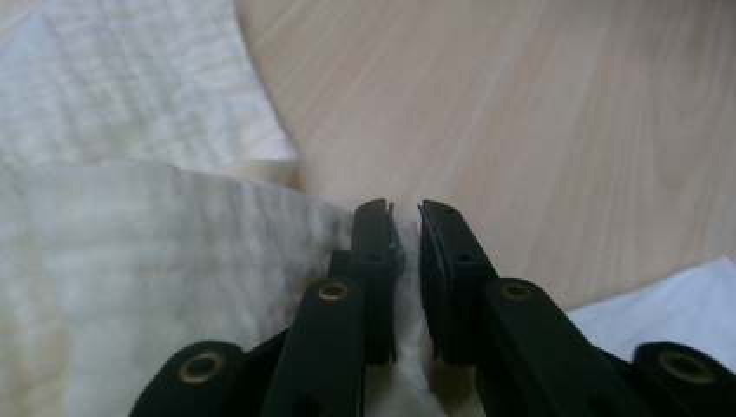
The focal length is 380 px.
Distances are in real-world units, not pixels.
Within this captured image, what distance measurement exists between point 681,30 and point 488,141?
114 mm

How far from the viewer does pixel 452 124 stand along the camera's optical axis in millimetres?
135

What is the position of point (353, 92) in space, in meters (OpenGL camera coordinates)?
(-0.005, 0.042, -0.137)

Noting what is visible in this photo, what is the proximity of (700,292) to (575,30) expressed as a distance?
112 mm

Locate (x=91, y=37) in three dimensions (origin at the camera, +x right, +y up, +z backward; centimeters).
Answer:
(-10.5, 6.5, -14.2)

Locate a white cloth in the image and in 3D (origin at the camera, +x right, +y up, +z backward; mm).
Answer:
(131, 261), at (-53, -12, -84)

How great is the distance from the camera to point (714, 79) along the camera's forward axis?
0.15 meters

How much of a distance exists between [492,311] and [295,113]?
3.79 inches

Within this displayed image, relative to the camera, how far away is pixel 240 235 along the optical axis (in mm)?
89

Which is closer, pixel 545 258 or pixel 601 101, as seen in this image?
pixel 545 258

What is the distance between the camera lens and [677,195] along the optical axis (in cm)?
12.9

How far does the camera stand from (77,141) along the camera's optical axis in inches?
4.69

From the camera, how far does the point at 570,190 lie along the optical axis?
0.416ft

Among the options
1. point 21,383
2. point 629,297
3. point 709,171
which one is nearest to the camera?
point 21,383

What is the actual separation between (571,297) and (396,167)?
6.7cm

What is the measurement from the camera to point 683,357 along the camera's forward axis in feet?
0.18

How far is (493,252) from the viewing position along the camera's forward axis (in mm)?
116

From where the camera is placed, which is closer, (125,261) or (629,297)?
(125,261)
